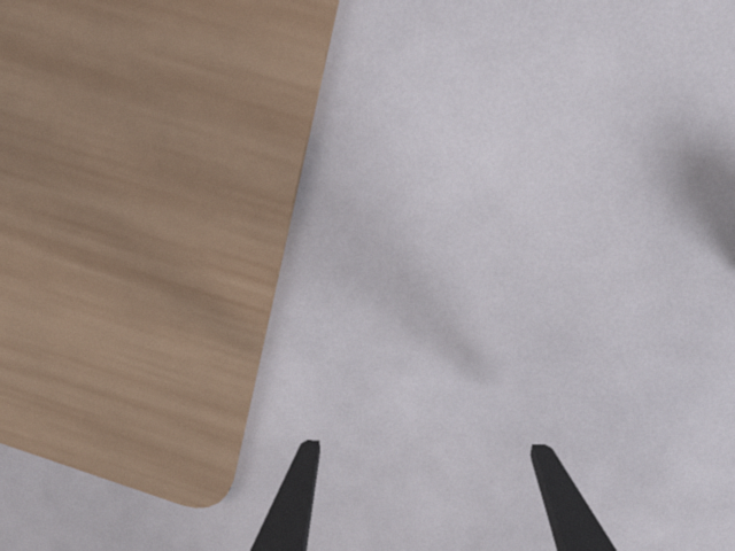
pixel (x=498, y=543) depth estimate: 17 cm.
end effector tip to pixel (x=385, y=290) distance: 4 cm.
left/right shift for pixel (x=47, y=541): 12 cm to the left.
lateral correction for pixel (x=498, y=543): Right.
